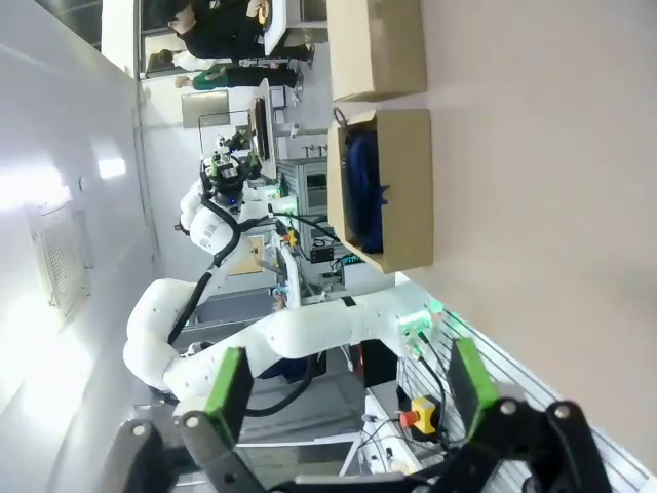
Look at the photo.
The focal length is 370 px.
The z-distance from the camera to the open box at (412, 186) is 525 millimetres.
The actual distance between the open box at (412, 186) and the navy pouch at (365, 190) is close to 111 millimetres.
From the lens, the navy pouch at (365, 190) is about 618 millimetres away.
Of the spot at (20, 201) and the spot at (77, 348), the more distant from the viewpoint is the spot at (77, 348).
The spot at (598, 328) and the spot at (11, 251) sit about 2458 millimetres from each other.
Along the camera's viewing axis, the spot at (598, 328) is 274 millimetres out.
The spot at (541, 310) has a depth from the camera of 351 millimetres.
